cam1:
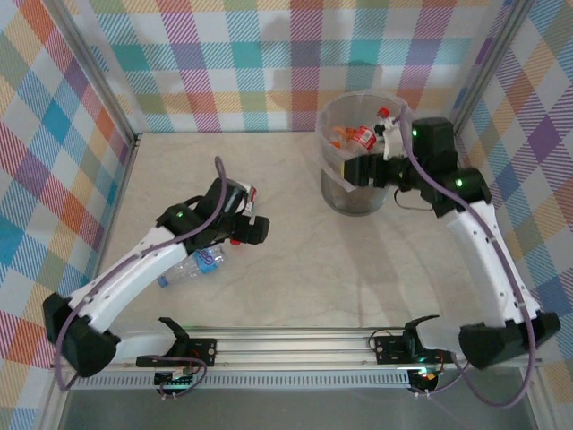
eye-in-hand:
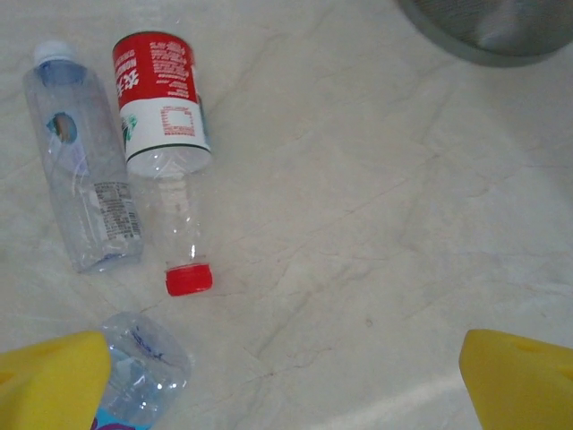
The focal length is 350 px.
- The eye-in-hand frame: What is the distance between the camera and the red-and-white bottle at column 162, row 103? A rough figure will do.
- About 245mm from the camera.
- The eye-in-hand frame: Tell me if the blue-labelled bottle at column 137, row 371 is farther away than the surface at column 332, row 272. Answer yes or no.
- no
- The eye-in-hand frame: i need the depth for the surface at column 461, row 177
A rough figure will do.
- It's 316mm away.
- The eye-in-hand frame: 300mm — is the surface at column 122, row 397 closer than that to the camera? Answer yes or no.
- yes
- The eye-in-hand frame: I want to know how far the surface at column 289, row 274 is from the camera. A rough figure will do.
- 291mm, roughly.
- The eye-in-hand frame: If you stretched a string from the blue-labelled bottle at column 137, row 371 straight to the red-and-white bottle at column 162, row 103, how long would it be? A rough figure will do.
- 177mm or so.
